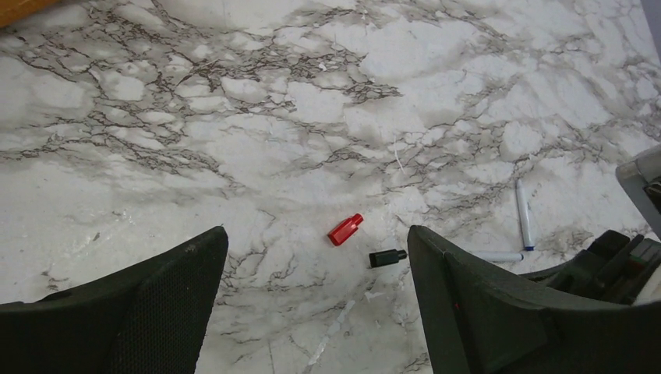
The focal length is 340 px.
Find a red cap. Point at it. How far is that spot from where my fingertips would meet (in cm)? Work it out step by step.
Where the fingertips would meet: at (317, 233), depth ≈ 14.9 cm
Red cap: at (343, 231), depth ≈ 29.1 cm
Ahead = object depth - fingertip depth = 29.1 - 14.9 = 14.2 cm
Right of the fingertips ≈ 1.6 cm
Down from the fingertips ≈ 1.6 cm
Straight-line distance = sqrt(ahead^2 + right^2 + down^2) = sqrt(14.2^2 + 1.6^2 + 1.6^2) = 14.4 cm
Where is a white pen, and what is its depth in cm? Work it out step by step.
Position in the image: (524, 216)
Edge pixels: (518, 179), (529, 250)
Size in the image = sqrt((529 - 518)^2 + (250 - 179)^2) = 72 px
Real size ≈ 8.1 cm
Depth = focal length * real size / size in the image = 340 * 8.1 / 72 = 38.2 cm
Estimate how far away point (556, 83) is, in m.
0.468
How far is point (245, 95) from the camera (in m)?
0.299
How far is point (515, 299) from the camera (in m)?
0.069
